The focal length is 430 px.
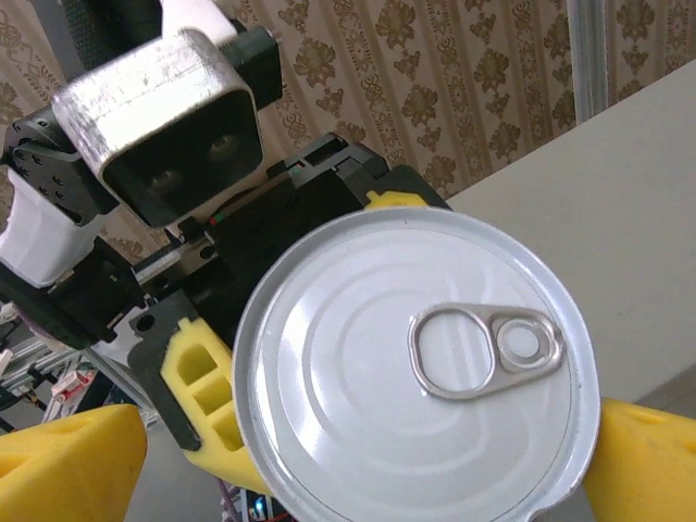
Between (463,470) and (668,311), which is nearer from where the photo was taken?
(463,470)

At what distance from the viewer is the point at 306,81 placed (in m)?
0.653

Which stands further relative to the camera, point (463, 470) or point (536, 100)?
point (536, 100)

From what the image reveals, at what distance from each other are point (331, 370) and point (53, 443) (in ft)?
0.165

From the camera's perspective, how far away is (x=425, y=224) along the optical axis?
0.098 meters

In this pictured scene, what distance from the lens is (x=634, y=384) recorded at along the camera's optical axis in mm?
181

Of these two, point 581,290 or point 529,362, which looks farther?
point 581,290

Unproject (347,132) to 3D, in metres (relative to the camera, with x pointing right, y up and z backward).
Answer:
(-0.006, 0.216, -0.712)

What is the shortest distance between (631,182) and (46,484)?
13.12 inches

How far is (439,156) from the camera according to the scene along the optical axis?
30.94 inches

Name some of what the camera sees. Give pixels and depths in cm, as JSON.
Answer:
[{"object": "lid", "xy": [419, 370], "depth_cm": 8.5}]

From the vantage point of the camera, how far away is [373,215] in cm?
9.8

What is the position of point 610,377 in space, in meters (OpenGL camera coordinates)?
(0.116, -0.052, -0.187)

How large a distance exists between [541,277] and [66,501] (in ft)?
0.319

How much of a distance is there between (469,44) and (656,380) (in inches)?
26.25

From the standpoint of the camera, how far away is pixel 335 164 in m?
0.157

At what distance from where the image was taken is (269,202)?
152 mm

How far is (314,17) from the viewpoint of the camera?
61.5cm
